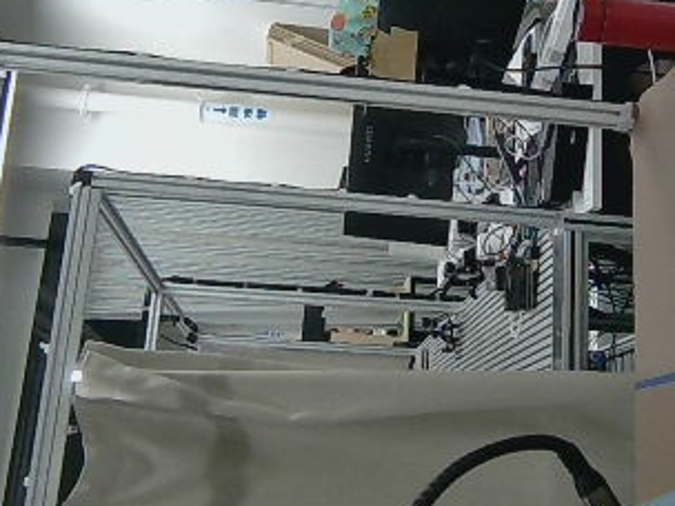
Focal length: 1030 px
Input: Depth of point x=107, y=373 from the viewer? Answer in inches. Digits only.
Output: 75.9
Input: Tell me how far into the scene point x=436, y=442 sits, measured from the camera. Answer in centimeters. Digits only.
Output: 190.5
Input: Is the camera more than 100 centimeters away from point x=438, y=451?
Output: Yep.
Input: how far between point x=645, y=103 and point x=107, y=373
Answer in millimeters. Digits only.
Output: 1077
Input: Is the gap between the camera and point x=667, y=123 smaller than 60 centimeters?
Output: Nope.
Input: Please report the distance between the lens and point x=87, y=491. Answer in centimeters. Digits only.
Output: 190.5
